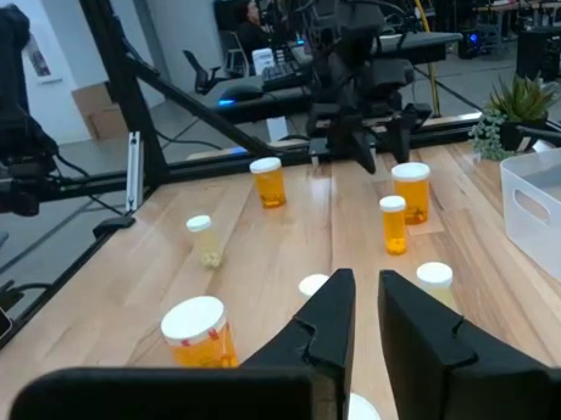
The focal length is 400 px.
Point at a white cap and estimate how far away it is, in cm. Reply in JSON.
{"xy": [410, 172], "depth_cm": 46.6}
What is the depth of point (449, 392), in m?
0.060
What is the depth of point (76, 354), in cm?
36.1
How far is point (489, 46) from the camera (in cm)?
403.8
